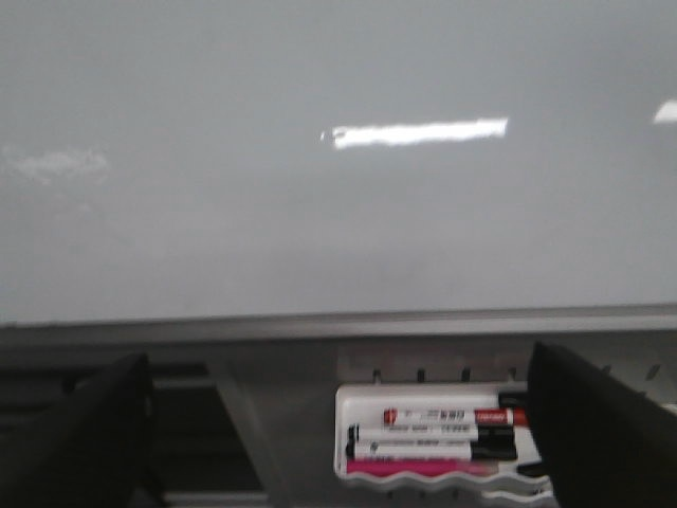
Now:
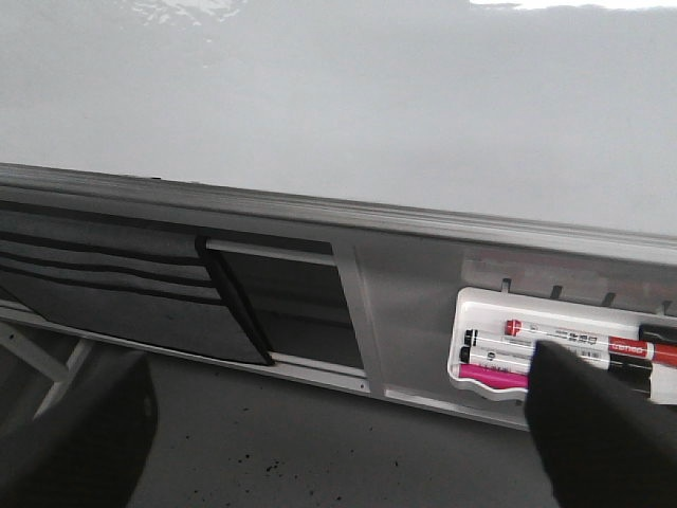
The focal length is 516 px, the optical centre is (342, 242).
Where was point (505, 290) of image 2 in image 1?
[377, 382]
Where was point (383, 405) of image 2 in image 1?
out of view
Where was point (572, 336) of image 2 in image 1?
[443, 415]
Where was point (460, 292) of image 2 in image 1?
[338, 391]
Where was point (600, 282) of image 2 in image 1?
[456, 359]
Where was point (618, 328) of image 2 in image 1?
[480, 400]
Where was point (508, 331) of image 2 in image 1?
[386, 421]
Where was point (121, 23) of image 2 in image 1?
out of view
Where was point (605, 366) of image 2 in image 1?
[475, 438]
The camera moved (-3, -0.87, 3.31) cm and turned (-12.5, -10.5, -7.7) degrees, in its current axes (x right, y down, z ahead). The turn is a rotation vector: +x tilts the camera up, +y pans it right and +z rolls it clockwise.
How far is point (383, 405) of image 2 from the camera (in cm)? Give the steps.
In image 1: out of view, so can't triangulate
Depth ~ 111.8 cm
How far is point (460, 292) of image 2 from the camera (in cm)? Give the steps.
In image 1: (338, 391)
Lens distortion: small
Without the rotation = (338, 391) rotated by (12.5, 10.5, 7.7) degrees = (420, 280)
Shift in x = 420 - 460 = -40 px
Pixels from centre = 420 - 342 = 78 px
Depth = (focal length * move right - pixels from centre * move ahead) / shift = (516 * (-3) - 78 * 3.31) / (-40) = (-1548 - 258.18) / (-40) = -1806.18 / (-40) = 45.2 cm
